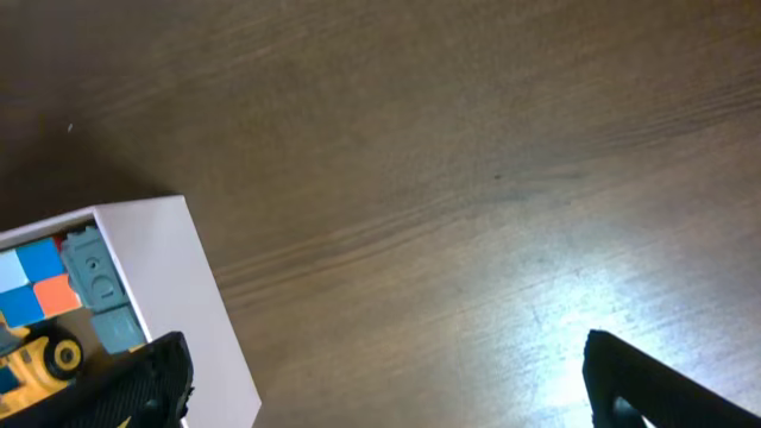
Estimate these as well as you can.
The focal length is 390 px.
How far forward until the jaws are level with the yellow toy vehicle at (x=41, y=366) in meters? Answer: 0.128 m
What's the sideways correction so the jaws line up with the yellow toy vehicle at (x=41, y=366) in meters? Answer: 0.239 m to the left
Which way, up or down in its own camera frame, should the end effector shift to point directly at the yellow toy vehicle at (x=41, y=366)? Answer: down
